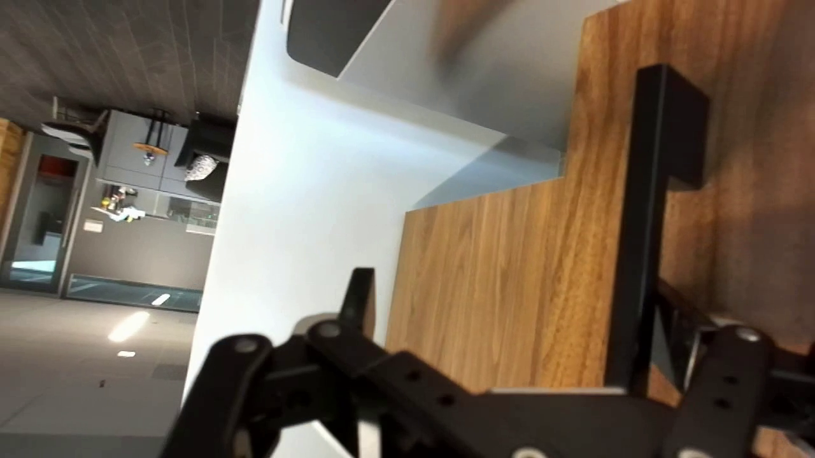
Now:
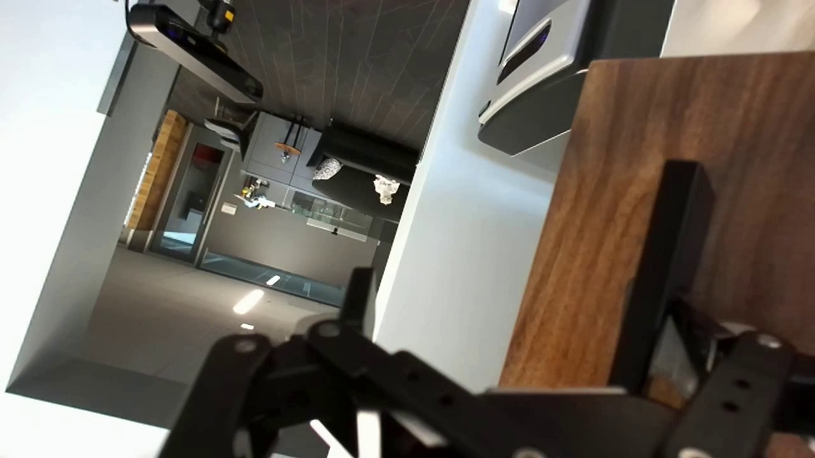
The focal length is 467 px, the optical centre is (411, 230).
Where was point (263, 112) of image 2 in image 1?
[115, 110]
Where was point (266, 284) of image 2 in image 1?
[152, 304]
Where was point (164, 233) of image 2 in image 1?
[13, 263]
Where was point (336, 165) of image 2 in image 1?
[210, 163]
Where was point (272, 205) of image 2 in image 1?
[143, 214]
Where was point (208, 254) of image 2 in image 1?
[75, 281]
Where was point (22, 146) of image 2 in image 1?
out of view
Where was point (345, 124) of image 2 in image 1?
[214, 116]
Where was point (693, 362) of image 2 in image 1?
on the gripper
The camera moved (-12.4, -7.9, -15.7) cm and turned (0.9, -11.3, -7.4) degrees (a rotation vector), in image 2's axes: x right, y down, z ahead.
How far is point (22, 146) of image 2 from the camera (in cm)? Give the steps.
Match in image 1: out of view, so can't triangulate
Depth ≈ 172.9 cm
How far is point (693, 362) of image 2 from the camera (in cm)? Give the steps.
Match in image 1: it moves with the camera, so can't triangulate
Depth ≈ 9.5 cm
